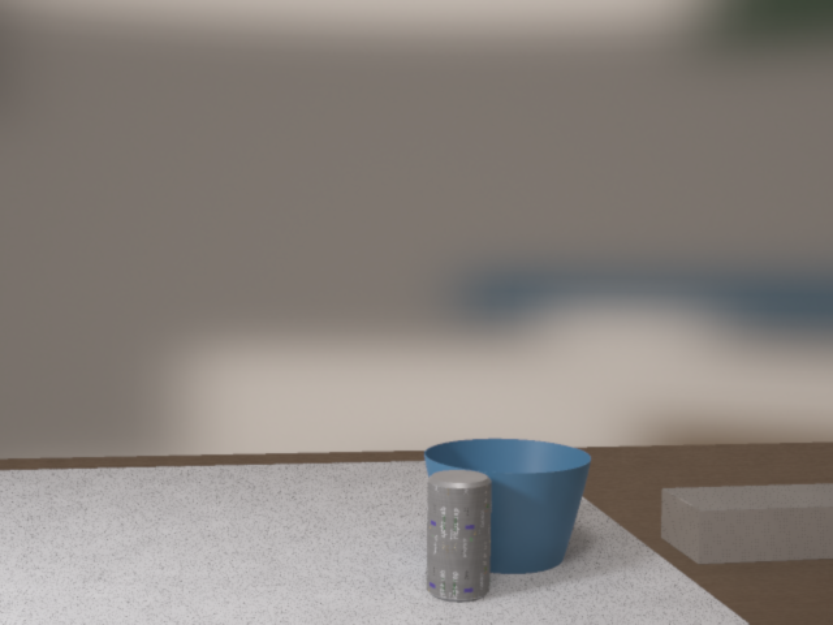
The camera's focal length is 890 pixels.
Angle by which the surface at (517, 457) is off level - 78 deg
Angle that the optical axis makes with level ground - 3 deg
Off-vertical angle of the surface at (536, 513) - 14 deg
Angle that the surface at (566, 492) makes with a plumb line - 13 deg
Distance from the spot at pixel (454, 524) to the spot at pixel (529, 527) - 12 cm
